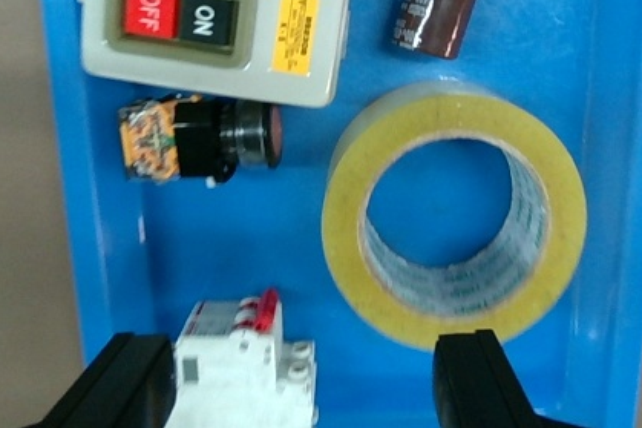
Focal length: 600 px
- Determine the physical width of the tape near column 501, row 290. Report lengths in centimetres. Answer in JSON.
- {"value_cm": 10.9}
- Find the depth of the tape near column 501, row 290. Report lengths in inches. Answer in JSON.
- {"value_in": 10.3}
